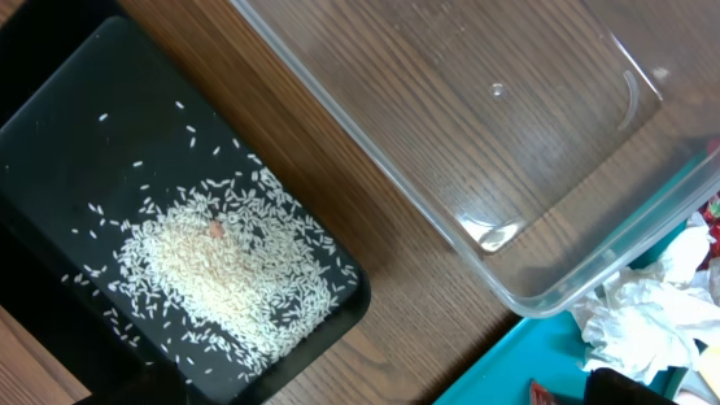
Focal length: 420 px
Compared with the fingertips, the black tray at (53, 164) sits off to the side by 23.0 cm to the left.
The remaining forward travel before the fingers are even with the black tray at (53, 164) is 21.1 cm.
